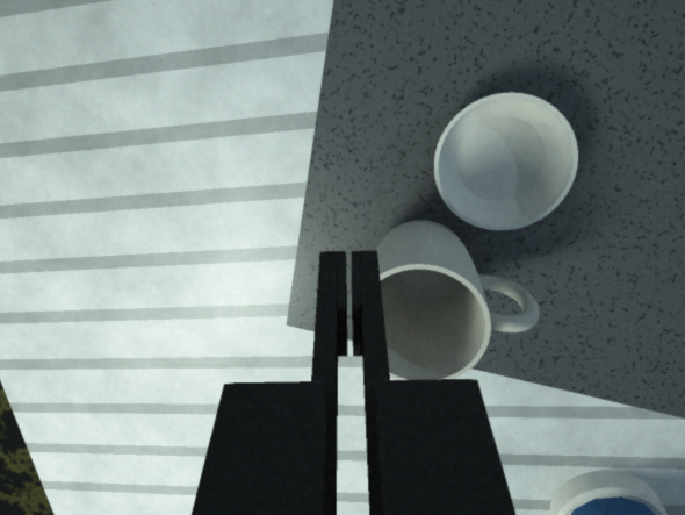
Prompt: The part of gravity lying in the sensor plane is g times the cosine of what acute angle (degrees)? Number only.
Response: 66

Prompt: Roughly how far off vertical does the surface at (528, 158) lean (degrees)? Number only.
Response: 90

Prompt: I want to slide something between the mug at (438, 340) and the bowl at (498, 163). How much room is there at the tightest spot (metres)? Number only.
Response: 0.013

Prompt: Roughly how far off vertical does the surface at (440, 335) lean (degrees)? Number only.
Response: 2

